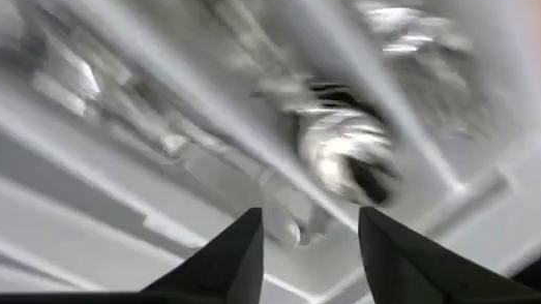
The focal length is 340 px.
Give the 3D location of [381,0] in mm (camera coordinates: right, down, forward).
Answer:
(49, -66, 147)

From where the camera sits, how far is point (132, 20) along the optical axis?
129mm

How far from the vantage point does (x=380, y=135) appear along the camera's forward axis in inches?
6.68

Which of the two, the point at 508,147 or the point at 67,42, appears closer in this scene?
the point at 67,42

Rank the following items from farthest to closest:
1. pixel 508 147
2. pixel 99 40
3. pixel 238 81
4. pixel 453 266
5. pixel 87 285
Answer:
pixel 508 147 → pixel 87 285 → pixel 238 81 → pixel 99 40 → pixel 453 266

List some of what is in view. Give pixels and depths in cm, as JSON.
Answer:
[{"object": "spoon", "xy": [342, 147], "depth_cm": 16.6}]

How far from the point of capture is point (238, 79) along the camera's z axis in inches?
6.21

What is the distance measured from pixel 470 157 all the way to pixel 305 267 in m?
0.134

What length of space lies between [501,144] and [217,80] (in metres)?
0.178

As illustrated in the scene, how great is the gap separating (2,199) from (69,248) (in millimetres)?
41

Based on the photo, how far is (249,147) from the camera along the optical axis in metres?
0.159

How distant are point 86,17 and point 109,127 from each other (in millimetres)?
52

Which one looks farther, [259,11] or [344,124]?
[344,124]

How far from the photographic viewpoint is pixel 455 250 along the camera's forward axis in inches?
11.65

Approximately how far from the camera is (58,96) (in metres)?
0.147

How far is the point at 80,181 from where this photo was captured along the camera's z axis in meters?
0.173

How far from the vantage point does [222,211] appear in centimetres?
20.4

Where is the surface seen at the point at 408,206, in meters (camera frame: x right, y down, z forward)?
(0.093, 0.037, 0.222)
